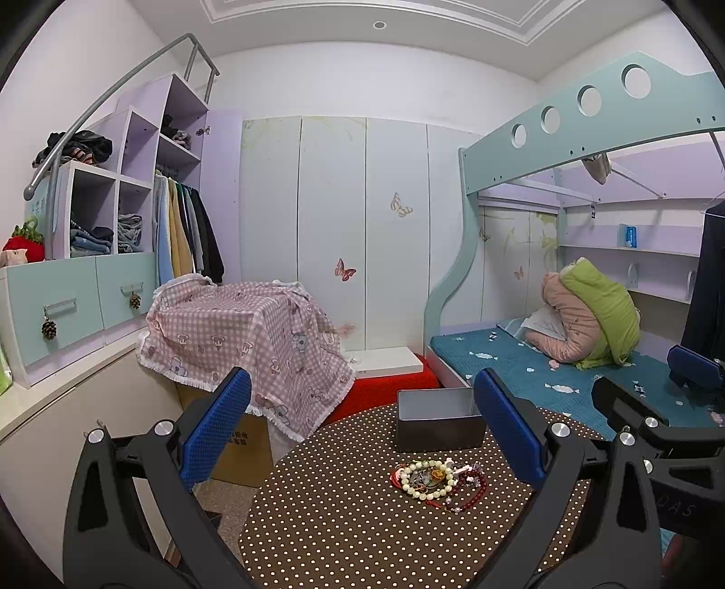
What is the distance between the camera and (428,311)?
170.6 centimetres

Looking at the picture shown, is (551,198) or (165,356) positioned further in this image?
(551,198)

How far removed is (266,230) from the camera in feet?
5.023

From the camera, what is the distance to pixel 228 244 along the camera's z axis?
4.724 ft

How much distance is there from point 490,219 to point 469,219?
6.97 inches

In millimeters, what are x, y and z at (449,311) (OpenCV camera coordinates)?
(560, 133, 1733)

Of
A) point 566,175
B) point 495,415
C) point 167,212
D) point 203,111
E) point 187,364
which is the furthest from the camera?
point 566,175

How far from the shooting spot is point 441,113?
1.557m

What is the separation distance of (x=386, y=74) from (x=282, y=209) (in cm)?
118.9

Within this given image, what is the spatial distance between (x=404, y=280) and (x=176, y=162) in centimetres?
155.8

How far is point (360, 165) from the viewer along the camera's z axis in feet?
5.072

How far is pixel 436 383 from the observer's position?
143.0cm

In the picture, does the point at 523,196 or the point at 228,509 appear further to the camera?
the point at 523,196

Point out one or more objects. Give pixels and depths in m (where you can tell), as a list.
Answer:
- dark red bead bracelet [471,494]
- pink checked cloth [245,335]: 0.852 m
- cream bead bracelet [427,478]
- teal cover [567,385]: 0.945 m
- brown polka-dot cloth [345,521]: 0.250 m
- white board [387,361]: 1.523 m

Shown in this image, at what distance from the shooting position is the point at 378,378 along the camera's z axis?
55.70 inches

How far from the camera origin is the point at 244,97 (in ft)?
4.471

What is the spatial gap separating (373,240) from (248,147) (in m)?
0.972

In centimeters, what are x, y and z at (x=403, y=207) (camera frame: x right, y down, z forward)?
(24.8, -50.5, 161.6)
